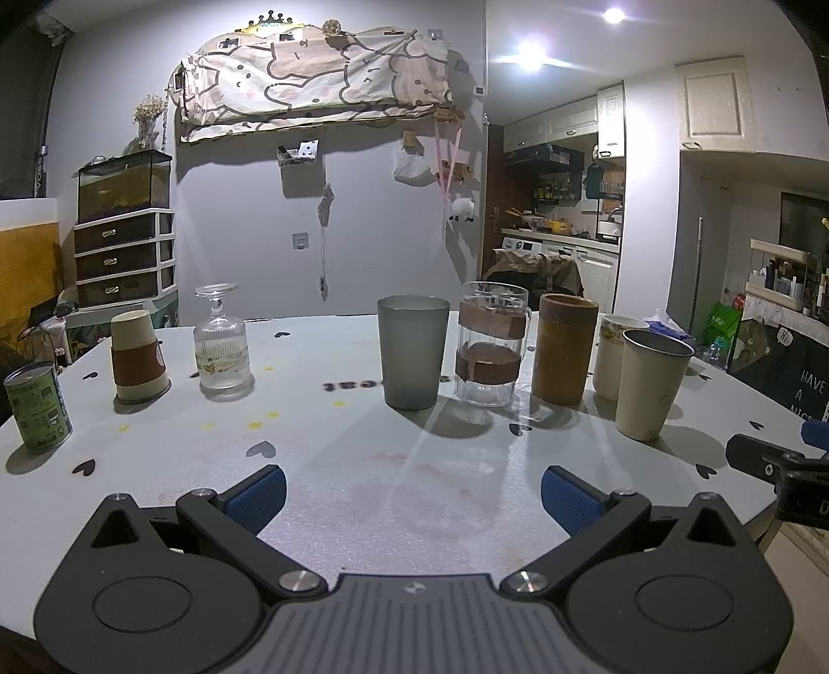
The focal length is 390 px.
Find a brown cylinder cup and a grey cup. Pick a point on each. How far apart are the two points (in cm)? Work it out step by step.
Brown cylinder cup: at (563, 349), depth ≈ 41.5 cm
Grey cup: at (412, 353), depth ≈ 38.7 cm
Difference across the image ≈ 17.1 cm
Depth difference = 41.5 − 38.7 = 2.8 cm
Total distance = √(difference across the image² + depth difference²) = √(17.1² + 2.8²) = 17.3 cm
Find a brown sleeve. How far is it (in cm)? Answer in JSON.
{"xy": [136, 358], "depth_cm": 38.3}
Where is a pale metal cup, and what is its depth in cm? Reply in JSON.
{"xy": [651, 384], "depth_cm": 33.0}
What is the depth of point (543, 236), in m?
2.703
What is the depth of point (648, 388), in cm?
33.3
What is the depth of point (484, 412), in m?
0.417
